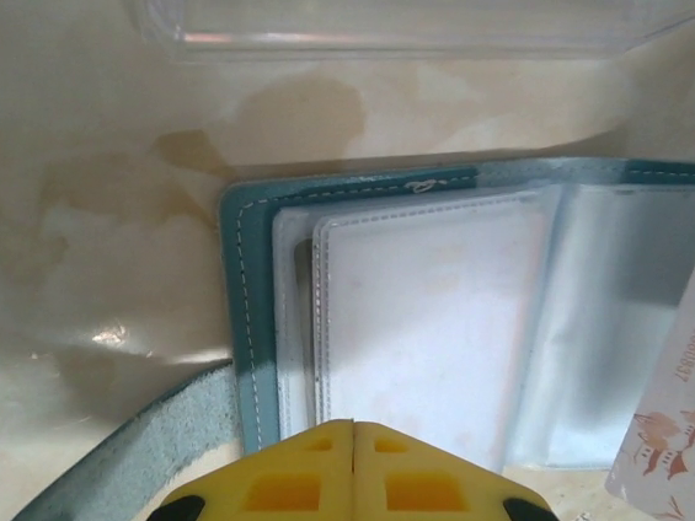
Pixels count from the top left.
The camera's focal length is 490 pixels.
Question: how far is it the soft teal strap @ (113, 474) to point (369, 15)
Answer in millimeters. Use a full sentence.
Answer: The soft teal strap @ (113, 474) and point (369, 15) sit about 96 millimeters from each other.

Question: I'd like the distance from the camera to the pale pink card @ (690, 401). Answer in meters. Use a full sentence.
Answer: The camera is separated from the pale pink card @ (690, 401) by 0.105 meters.

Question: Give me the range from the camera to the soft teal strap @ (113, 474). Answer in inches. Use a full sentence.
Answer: The camera sees the soft teal strap @ (113, 474) at a depth of 3.4 inches.

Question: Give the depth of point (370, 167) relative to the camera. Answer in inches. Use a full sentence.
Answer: The camera sees point (370, 167) at a depth of 4.1 inches.

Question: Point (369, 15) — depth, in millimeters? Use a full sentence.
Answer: Point (369, 15) is at a depth of 90 millimeters.

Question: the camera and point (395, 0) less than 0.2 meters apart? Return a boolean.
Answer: true

